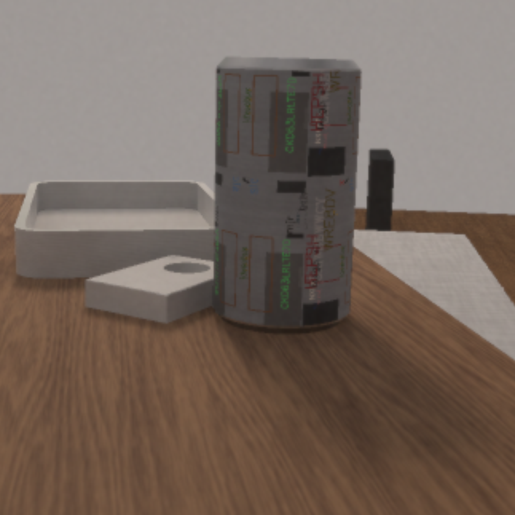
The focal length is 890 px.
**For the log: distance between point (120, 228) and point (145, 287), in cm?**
8.6

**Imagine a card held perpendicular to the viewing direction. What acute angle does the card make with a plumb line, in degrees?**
12

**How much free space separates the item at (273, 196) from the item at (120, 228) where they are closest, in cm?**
5.7

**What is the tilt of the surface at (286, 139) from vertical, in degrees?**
0

